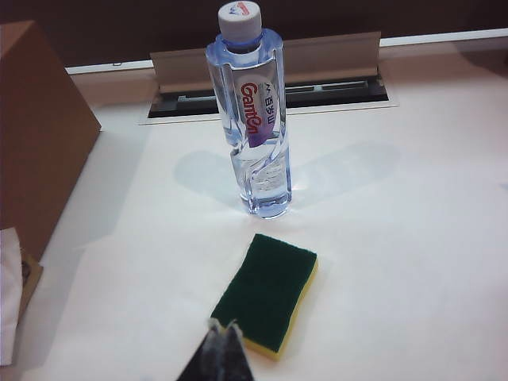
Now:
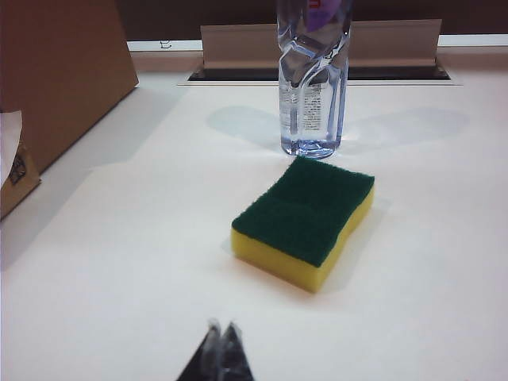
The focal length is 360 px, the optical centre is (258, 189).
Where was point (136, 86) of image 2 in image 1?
[100, 130]
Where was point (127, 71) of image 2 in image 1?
[88, 123]
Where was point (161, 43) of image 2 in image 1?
[113, 65]
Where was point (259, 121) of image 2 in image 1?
[221, 171]
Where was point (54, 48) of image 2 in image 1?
[23, 147]
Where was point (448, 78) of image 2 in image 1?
[386, 97]
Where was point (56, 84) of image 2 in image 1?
[33, 177]
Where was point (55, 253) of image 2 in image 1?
[76, 345]
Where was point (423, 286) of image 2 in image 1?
[353, 344]
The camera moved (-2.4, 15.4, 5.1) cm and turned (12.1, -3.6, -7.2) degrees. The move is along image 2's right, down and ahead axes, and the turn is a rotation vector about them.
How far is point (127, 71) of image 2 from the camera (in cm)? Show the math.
Same point in image 1: (88, 123)
Lens distortion: small
Corrected for the turn = (88, 123) rotated by (-12.1, 3.6, 7.2) degrees = (123, 182)
Parallax in y = 182 − 71 = 111 px
Pixels from centre = 182 − 189 = -7 px
Depth = (focal length × move down − pixels from centre × move ahead) ÷ parallax = (360 × 15.4 − (-7) × 5.1) ÷ 111 = (5544 − (-35.7)) ÷ 111 = 5579.7 ÷ 111 = 50.3 cm
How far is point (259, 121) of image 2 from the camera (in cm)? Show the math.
Same point in image 1: (221, 171)
Lens distortion: small
Corrected for the turn = (221, 171) rotated by (-12.1, 3.6, 7.2) degrees = (241, 244)
Parallax in y = 244 − 121 = 123 px
Pixels from centre = 244 − 189 = 55 px
Depth = (focal length × move down − pixels from centre × move ahead) ÷ parallax = (360 × 15.4 − 55 × 5.1) ÷ 123 = (5544 − 280.5) ÷ 123 = 5263.5 ÷ 123 = 42.8 cm
